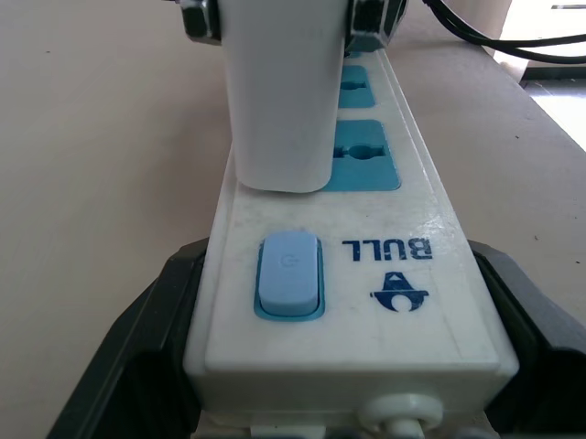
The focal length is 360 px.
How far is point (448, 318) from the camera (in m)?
0.064
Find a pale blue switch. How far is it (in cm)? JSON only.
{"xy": [287, 285], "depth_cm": 6.6}
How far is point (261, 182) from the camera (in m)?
0.083
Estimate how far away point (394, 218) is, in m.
0.080
